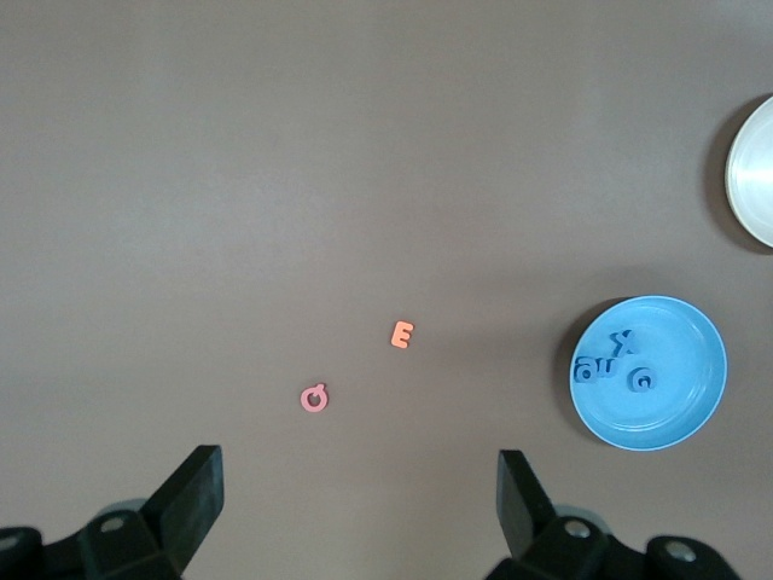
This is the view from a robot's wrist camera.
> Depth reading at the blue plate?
Roughly 59.2 cm.
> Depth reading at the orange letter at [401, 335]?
Roughly 58.7 cm.
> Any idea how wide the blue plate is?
Roughly 19.2 cm.
